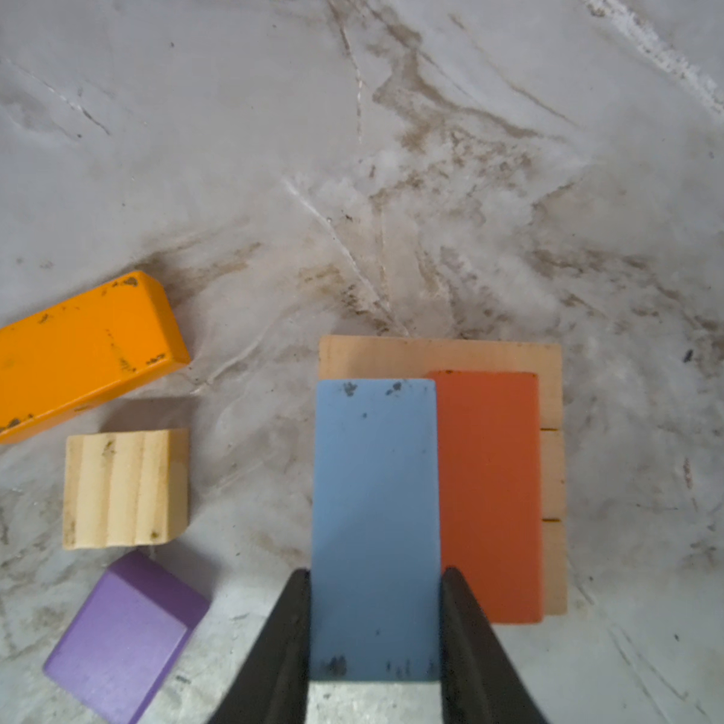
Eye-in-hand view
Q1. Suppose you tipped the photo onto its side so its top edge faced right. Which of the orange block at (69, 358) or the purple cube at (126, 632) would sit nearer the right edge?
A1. The orange block

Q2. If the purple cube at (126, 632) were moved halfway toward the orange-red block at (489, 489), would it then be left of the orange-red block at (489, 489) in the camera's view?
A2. Yes

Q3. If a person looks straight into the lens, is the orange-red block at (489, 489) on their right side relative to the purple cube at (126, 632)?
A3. No

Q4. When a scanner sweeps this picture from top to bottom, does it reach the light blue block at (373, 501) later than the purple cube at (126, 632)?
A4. No

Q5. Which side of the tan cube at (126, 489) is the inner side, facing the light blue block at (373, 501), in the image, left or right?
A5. Right

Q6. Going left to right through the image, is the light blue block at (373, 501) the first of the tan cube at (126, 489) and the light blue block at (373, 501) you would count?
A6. No

